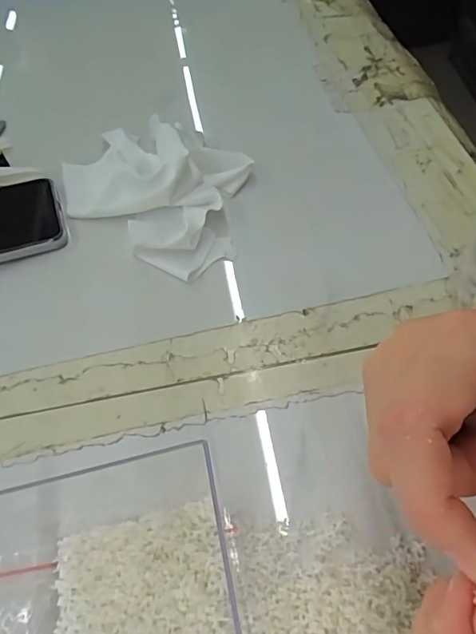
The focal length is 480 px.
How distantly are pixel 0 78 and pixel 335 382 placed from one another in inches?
98.96

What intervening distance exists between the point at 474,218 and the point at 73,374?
11.22 inches

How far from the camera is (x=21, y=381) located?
0.288 m

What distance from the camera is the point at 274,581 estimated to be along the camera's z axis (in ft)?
0.696

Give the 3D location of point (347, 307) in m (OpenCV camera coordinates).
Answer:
(0.068, -0.006, 0.297)

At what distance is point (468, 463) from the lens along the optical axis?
0.148m

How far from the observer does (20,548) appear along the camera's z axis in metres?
0.230

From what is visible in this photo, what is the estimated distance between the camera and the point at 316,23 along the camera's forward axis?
20.61 inches

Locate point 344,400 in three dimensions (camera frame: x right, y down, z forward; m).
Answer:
(0.058, 0.045, 0.260)

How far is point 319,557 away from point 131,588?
84 mm

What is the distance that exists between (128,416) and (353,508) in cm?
12.7

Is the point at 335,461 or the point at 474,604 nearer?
the point at 474,604

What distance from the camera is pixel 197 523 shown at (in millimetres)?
221

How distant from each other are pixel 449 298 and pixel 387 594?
171 millimetres

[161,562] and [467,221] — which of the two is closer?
[161,562]

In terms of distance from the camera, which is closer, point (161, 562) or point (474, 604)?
point (474, 604)

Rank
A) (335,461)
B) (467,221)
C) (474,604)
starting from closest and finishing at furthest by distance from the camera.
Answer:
1. (474,604)
2. (335,461)
3. (467,221)

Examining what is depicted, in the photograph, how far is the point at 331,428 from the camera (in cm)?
25.3

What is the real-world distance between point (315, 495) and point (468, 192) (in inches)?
9.82

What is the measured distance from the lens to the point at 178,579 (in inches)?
8.10

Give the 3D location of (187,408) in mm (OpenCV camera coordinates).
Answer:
(-28, 51, 268)

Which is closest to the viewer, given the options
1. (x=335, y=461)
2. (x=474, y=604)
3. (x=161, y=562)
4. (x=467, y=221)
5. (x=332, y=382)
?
(x=474, y=604)

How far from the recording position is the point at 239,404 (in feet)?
0.871
